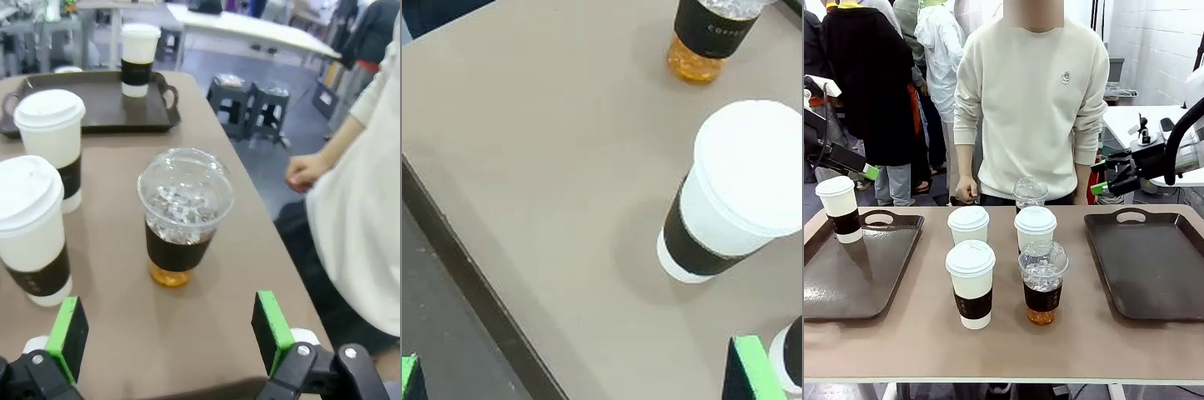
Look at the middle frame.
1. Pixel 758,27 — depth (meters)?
It's 0.611 m away.
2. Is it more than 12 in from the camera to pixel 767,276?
Yep
